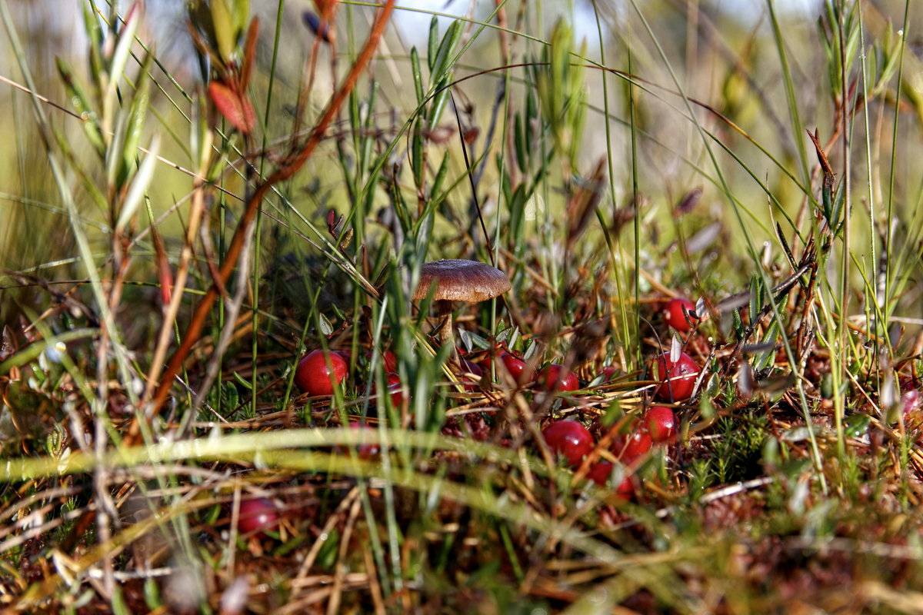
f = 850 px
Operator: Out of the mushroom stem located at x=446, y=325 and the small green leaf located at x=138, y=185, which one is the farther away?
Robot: the mushroom stem
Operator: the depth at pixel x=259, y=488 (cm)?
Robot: approximately 18.2 centimetres
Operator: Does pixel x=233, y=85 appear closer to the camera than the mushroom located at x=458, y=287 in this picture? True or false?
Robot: true
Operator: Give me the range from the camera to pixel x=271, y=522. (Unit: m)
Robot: approximately 0.174 metres
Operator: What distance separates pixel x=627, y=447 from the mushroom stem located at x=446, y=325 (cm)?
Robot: approximately 7.1 centimetres
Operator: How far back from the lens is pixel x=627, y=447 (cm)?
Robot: approximately 19.0 centimetres
